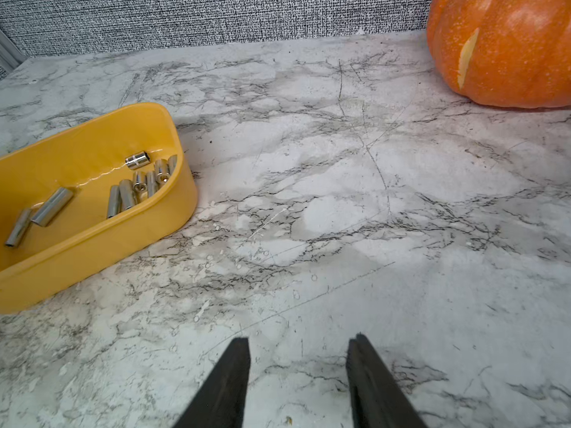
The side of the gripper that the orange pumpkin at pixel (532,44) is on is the right.
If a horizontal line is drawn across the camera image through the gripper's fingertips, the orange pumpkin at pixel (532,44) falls above it.
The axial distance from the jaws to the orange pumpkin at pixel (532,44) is 8.3in.
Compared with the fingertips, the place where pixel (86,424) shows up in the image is lower.
